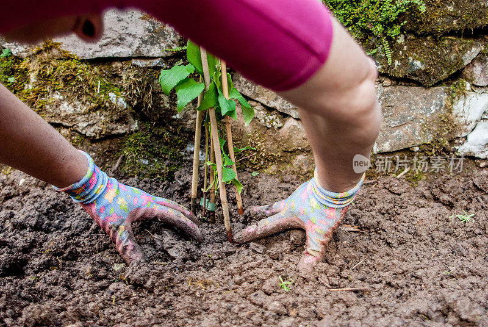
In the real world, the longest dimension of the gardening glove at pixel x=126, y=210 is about 8.6 inches.
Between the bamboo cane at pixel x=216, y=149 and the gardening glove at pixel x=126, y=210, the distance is 6.0 inches.
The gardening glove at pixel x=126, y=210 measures 3.4 inches across.
